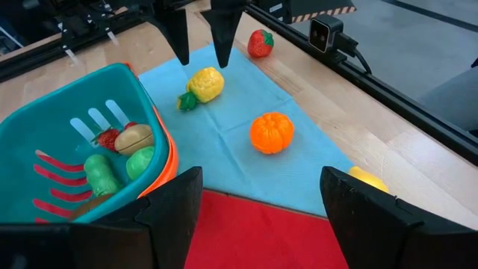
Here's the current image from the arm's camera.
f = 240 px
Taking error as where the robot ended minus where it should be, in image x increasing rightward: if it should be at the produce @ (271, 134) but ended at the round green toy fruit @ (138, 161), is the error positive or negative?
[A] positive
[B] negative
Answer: [B] negative
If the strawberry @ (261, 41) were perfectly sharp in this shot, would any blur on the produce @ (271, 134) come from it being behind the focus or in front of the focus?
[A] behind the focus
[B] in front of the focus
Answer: [B] in front of the focus
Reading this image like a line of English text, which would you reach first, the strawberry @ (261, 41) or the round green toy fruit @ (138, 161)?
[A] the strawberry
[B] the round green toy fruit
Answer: [B] the round green toy fruit
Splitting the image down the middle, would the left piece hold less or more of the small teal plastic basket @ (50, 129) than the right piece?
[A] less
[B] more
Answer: [B] more
